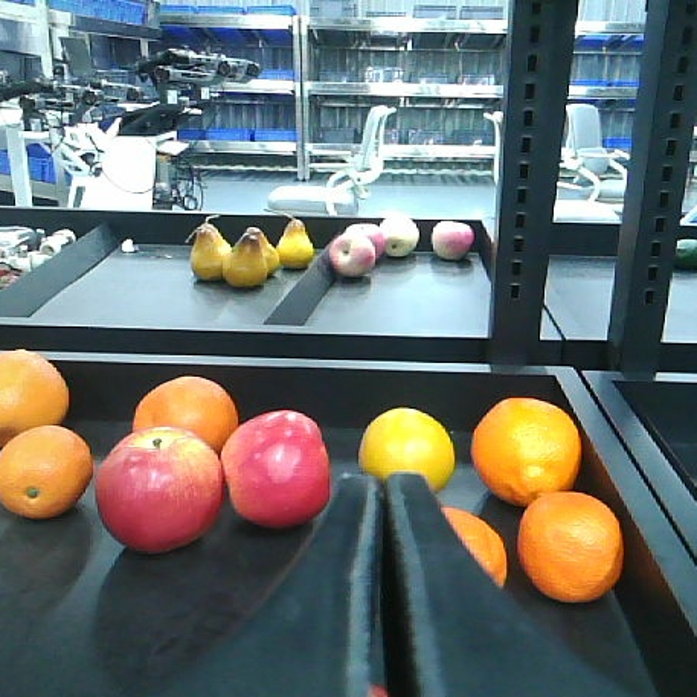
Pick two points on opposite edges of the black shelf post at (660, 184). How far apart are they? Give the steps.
True size: about 5.2 cm
Edges: (629, 180), (683, 188)
Size in the image = sqrt((683 - 629)^2 + (188 - 180)^2) = 55 px
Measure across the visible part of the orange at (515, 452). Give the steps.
True size: about 9.3 cm
Edges: (472, 452), (580, 452)
Size in the image = 580 - 472 = 108 px
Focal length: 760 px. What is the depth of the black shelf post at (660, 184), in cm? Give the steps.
Depth = focal length * true size / size in the image = 760 * 5.2 / 55 = 71.9 cm
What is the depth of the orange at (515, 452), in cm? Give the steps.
Depth = focal length * true size / size in the image = 760 * 9.3 / 108 = 65.4 cm
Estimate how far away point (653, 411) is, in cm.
78.9
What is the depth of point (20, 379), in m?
0.723
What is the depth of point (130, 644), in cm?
50.2
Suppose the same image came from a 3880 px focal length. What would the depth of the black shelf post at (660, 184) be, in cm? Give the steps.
Depth = focal length * true size / size in the image = 3880 * 5.2 / 55 = 366.8 cm
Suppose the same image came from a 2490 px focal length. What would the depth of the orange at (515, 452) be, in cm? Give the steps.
Depth = focal length * true size / size in the image = 2490 * 9.3 / 108 = 214.4 cm
